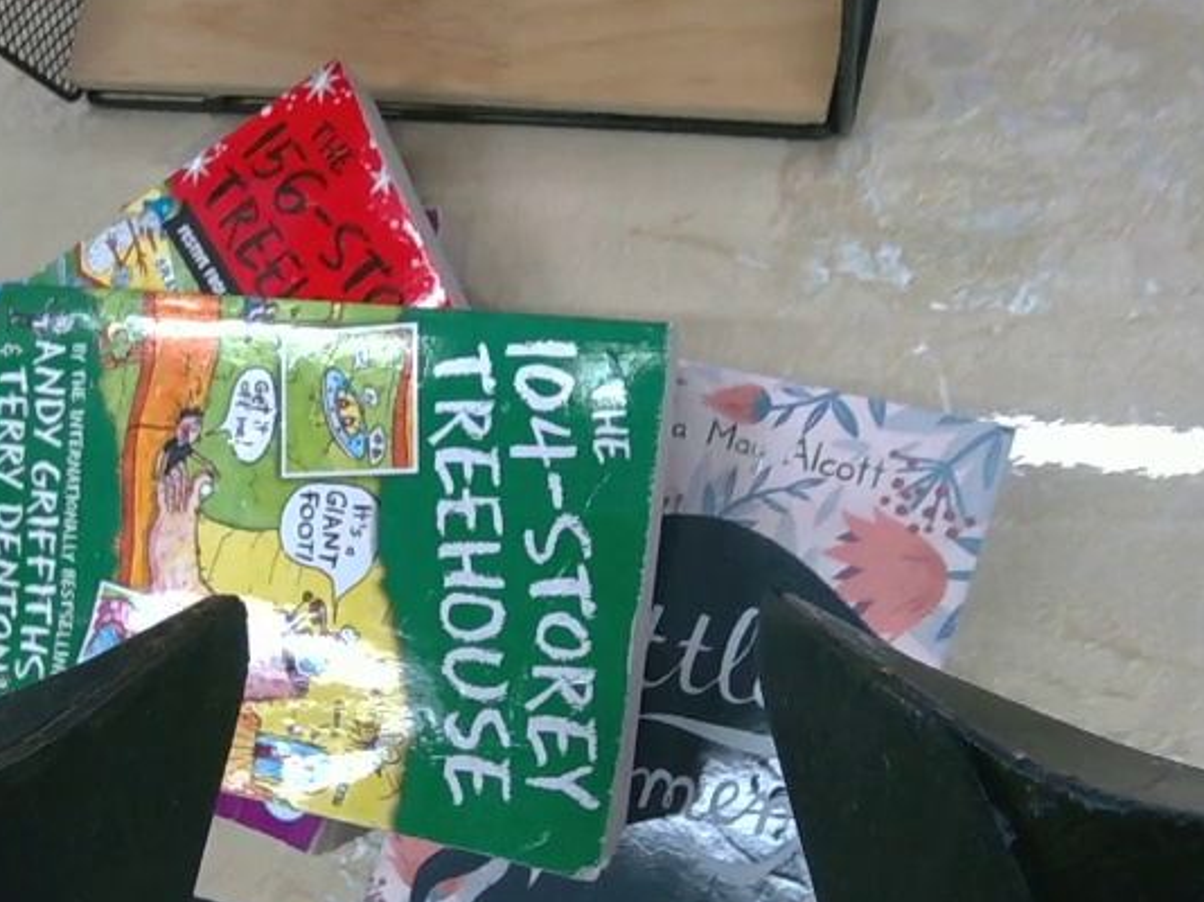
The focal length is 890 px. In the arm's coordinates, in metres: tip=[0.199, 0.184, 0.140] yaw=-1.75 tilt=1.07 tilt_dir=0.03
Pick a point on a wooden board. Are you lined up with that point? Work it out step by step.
Wooden board: at (621, 32)
Going straight down, the gripper lands at: (594, 622)
Offset right in the image ≈ 0.000 m
Offset up in the image ≈ 0.178 m
Image right, in the arm's axes = (cos(yaw), sin(yaw)) = (cos(-1.75), sin(-1.75)) = (-0.178, -0.984)
Image up, in the arm's axes = (-sin(yaw), cos(yaw)) = (0.984, -0.178)
Move = offset right · image right + offset up · image up = 0.000 · (-0.178, -0.984) + 0.178 · (0.984, -0.178) = (0.175, -0.032) m
Target = tip + move = (0.199, 0.184) + (0.175, -0.032) = (0.374, 0.152) m
Length of the move = √(0.175² + (-0.032)²) = 0.178 m
Lined up (within 0.02 m)? 0.178 ≥ 0.02, so no
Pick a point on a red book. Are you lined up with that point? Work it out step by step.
Red book: at (301, 206)
Going straight down, the gripper lands at: (594, 622)
Offset right in the image ≈ -0.090 m
Offset up in the image ≈ 0.123 m
Image right, in the arm's axes = (cos(yaw), sin(yaw)) = (cos(-1.75), sin(-1.75)) = (-0.178, -0.984)
Image up, in the arm's axes = (-sin(yaw), cos(yaw)) = (0.984, -0.178)
Move = offset right · image right + offset up · image up = -0.090 · (-0.178, -0.984) + 0.123 · (0.984, -0.178) = (0.137, 0.067) m
Target = tip + move = (0.199, 0.184) + (0.137, 0.067) = (0.336, 0.251) m
Length of the move = √(0.137² + 0.067²) = 0.153 m
Lined up (within 0.02 m)? 0.153 ≥ 0.02, so no
